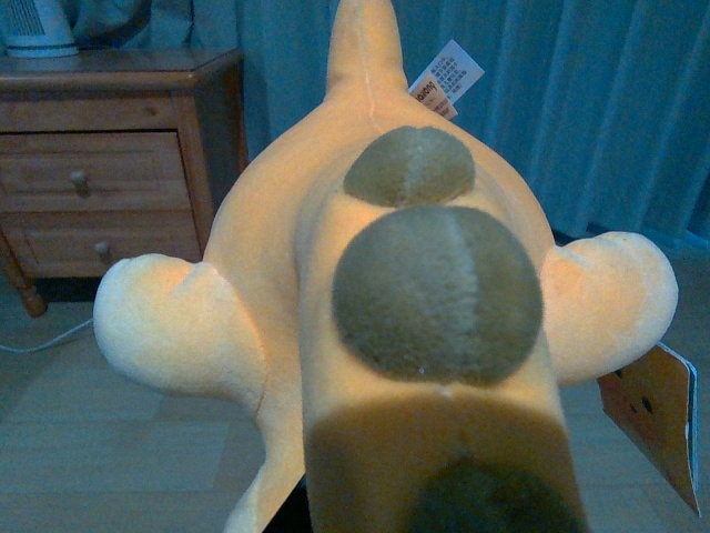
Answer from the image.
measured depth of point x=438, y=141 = 7cm
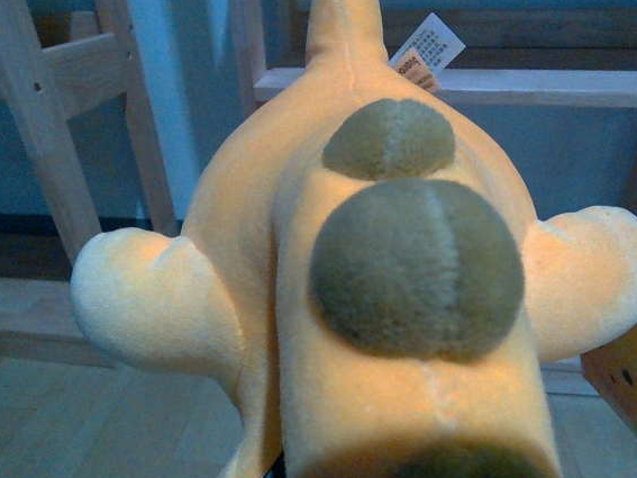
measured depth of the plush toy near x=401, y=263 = 5cm
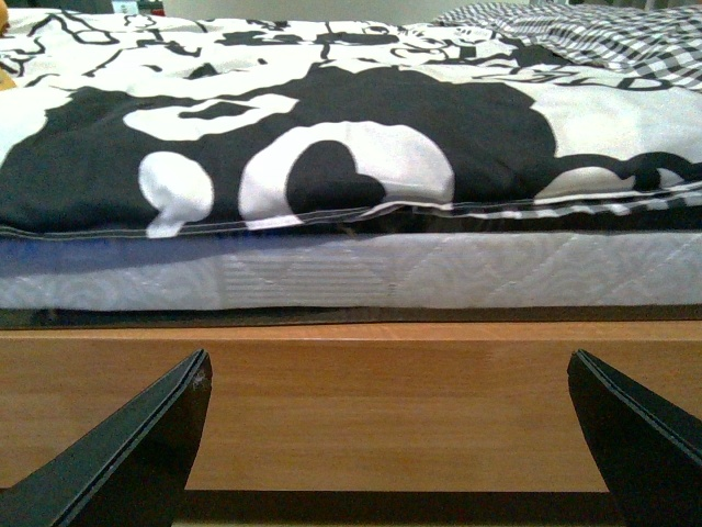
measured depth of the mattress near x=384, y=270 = 26cm
